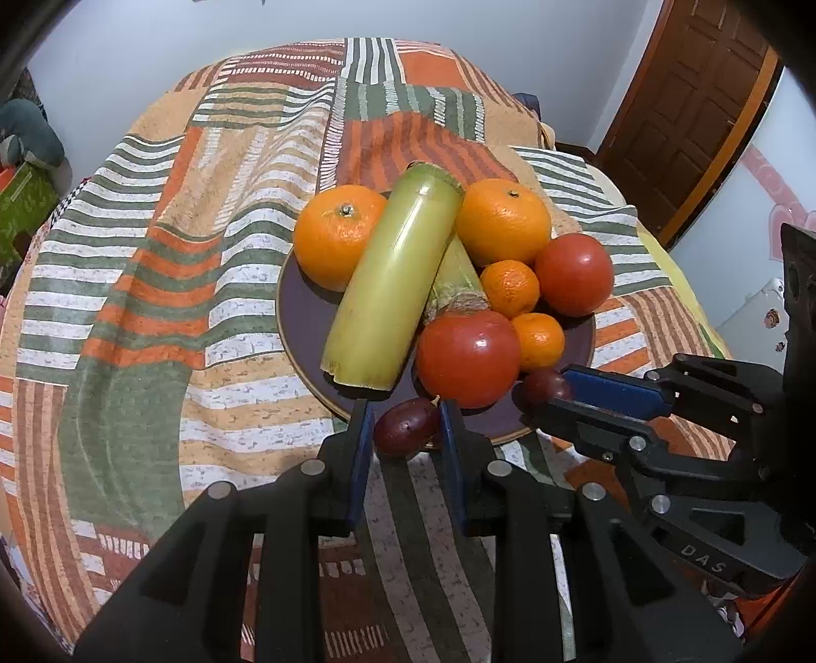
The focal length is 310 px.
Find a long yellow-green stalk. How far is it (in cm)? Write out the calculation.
Location: (378, 316)
Edges: (358, 263), (429, 290)
Span in the image = √((429 − 358)² + (290 − 263)²) = 76 px
Physical span ≈ 3.4 cm
Depth = focal length × physical span ÷ span in the image = 310 × 3.4 ÷ 76 = 13.9 cm
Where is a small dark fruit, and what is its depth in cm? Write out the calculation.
Location: (409, 424)
Edges: (396, 405), (417, 451)
Span in the image = √((417 − 396)² + (451 − 405)²) = 51 px
Physical span ≈ 1.9 cm
Depth = focal length × physical span ÷ span in the image = 310 × 1.9 ÷ 51 = 11.5 cm
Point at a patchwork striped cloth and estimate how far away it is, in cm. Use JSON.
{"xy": [148, 381], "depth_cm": 13.0}
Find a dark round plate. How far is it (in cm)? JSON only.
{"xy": [304, 307], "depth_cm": 16.5}
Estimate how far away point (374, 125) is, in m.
0.283
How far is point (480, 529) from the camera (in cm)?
6.5
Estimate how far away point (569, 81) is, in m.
1.165
